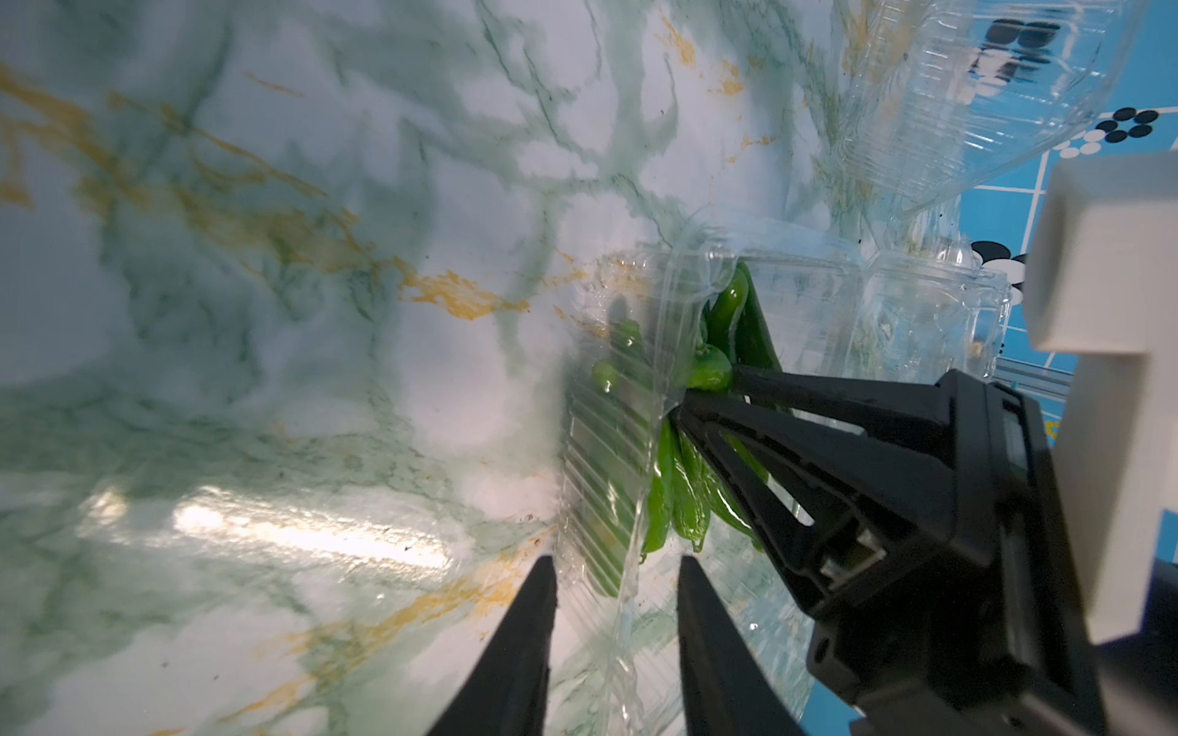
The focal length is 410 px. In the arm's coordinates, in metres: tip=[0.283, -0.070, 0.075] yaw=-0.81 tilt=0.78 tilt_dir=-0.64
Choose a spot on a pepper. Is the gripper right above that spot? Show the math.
Pepper: at (660, 502)
Spot straight below the gripper: (475, 457)
Error right in the picture ~ 0.062 m
Error up in the picture ~ -0.035 m
Picture right, in the arm's axes = (cos(yaw), sin(yaw)) = (cos(-0.81), sin(-0.81)) = (0.689, -0.724)
Picture up, in the arm's axes = (-sin(yaw), cos(yaw)) = (0.724, 0.689)
Move = error right * picture right + error up * picture up = 0.062 * (0.689, -0.724) + (-0.035) * (0.724, 0.689) = (0.017, -0.069) m
Goal = tip + move = (0.283, -0.070) + (0.017, -0.069) = (0.300, -0.139) m
Length of the move = sqrt(0.017**2 + (-0.069)**2) = 0.071 m
Lined up (within 0.02 m)? 0.071 >= 0.02, so no
